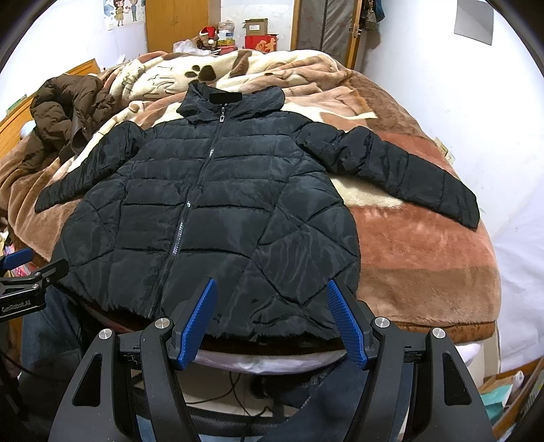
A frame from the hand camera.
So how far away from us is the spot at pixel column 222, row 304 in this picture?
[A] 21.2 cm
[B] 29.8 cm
[A]
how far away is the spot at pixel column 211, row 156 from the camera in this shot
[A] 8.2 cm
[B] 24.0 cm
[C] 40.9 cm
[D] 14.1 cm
[C]
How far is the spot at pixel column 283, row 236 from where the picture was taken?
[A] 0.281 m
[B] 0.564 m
[A]
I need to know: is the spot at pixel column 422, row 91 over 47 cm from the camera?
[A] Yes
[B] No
[A]
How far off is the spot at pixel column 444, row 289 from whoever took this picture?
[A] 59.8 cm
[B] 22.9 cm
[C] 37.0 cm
[B]
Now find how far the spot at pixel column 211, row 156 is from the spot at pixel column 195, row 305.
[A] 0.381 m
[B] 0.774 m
[A]
